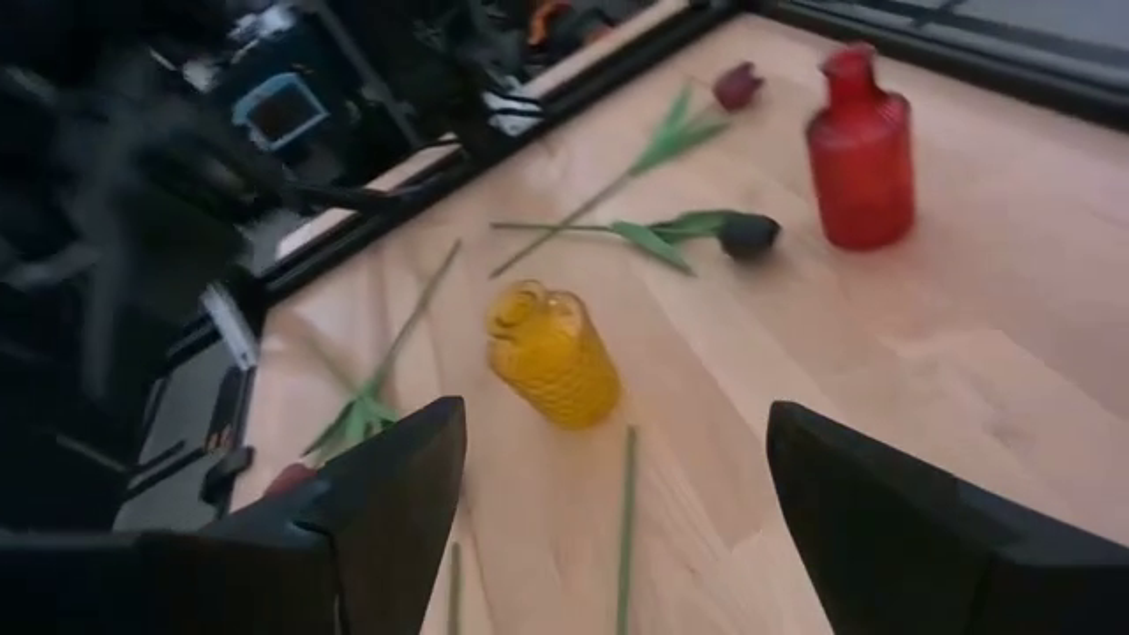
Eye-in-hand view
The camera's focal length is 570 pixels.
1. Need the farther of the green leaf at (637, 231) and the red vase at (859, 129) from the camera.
green leaf
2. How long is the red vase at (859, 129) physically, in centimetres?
13.1
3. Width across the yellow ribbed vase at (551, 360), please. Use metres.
0.066
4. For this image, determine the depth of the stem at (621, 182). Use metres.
0.572
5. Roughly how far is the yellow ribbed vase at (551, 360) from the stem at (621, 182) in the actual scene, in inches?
11.3
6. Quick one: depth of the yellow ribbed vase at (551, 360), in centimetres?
34.4
